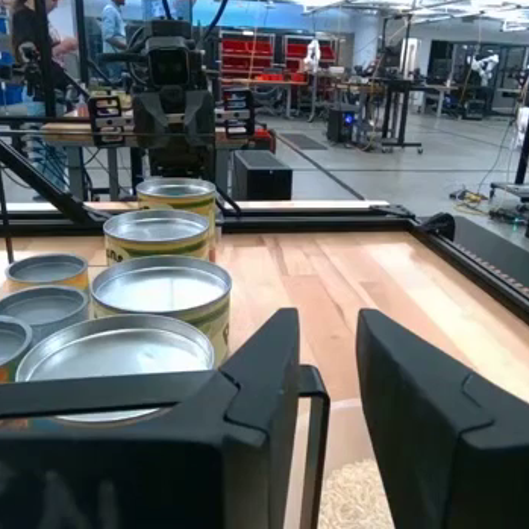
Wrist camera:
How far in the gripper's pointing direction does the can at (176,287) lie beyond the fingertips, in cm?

12.6 centimeters

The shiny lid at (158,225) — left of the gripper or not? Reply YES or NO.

YES

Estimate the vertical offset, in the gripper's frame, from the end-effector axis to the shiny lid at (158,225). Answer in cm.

down: 4.1 centimeters

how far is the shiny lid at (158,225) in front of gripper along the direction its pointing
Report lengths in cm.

21.6 centimeters

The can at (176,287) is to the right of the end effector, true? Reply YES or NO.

NO

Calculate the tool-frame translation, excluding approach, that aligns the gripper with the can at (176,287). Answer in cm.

left: 6.5 centimeters, then down: 4.5 centimeters

